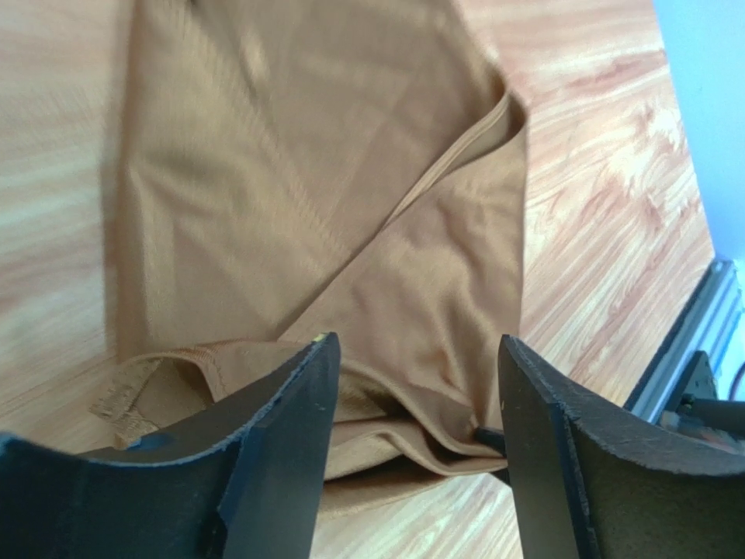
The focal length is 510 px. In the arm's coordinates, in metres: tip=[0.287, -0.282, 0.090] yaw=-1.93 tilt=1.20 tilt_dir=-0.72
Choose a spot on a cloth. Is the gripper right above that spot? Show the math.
Cloth: pixel (325, 152)
Going straight down, the gripper lands at: (282, 355)
Error right in the image ≈ 0.014 m
Error up in the image ≈ 0.095 m
Image right, in the arm's axes = (cos(yaw), sin(yaw)) = (cos(-1.93), sin(-1.93)) = (-0.352, -0.936)
Image up, in the arm's axes = (-sin(yaw), cos(yaw)) = (0.936, -0.352)
Move = error right · image right + error up · image up = 0.014 · (-0.352, -0.936) + 0.095 · (0.936, -0.352) = (0.084, -0.047) m
Target = tip + move = (0.287, -0.282) + (0.084, -0.047) = (0.371, -0.329) m
Length of the move = √(0.084² + (-0.047)²) = 0.096 m
Lined up (within 0.02 m)? 0.096 ≥ 0.02, so no
